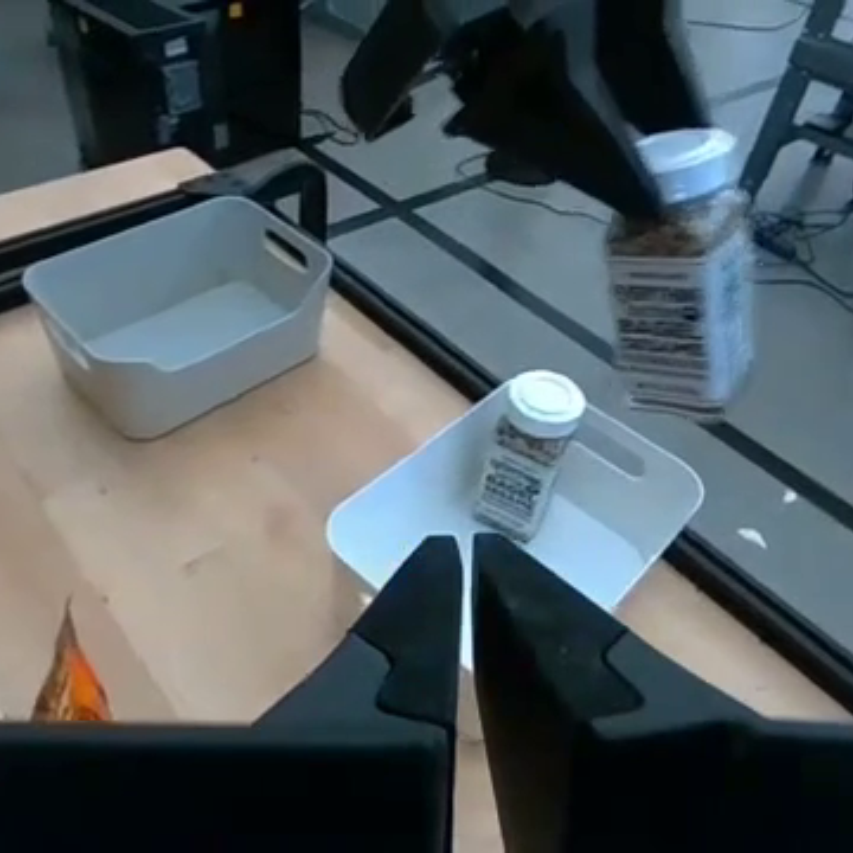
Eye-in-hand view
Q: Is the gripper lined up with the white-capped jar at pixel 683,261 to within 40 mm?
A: No.
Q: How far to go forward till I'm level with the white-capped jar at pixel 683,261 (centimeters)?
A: 18.0 cm.
